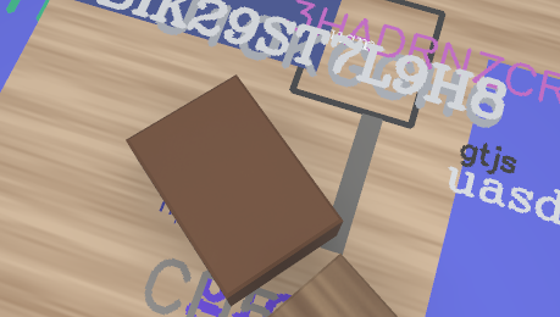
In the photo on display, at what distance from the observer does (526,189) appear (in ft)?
0.71

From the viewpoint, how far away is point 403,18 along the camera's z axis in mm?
240

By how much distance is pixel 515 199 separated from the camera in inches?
8.46

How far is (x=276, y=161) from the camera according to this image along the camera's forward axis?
195 mm

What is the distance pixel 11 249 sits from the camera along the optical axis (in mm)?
206

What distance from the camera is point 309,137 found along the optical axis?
8.75 inches

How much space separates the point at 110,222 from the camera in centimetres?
21.0

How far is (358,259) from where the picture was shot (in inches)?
8.14

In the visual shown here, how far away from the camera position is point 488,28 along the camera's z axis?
23.9 centimetres
